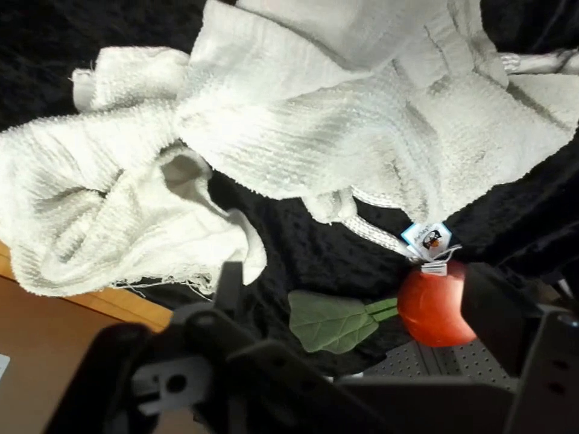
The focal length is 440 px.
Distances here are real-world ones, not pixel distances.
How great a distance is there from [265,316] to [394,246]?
0.173 m

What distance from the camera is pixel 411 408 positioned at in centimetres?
8.9

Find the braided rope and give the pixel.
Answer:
(376, 234)

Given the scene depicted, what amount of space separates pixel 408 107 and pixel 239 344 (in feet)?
0.604

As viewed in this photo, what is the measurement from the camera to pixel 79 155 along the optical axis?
11.64 inches

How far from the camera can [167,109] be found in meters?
0.283

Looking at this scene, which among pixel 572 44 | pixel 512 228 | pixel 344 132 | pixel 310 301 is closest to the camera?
pixel 344 132

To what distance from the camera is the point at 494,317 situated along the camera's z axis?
146 mm

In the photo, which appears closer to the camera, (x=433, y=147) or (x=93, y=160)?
(x=433, y=147)

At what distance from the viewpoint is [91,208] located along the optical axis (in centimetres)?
34.0

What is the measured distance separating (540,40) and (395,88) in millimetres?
108

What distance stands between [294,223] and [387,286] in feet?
0.403

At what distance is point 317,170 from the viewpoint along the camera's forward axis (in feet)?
0.847

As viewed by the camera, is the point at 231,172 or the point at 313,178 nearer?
the point at 313,178

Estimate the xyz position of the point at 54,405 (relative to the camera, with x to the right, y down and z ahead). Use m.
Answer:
(-0.226, 0.182, 0.417)

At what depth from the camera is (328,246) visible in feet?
1.331

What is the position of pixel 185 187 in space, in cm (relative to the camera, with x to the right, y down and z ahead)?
(-7.7, -2.2, 32.4)

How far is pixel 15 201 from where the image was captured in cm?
30.1
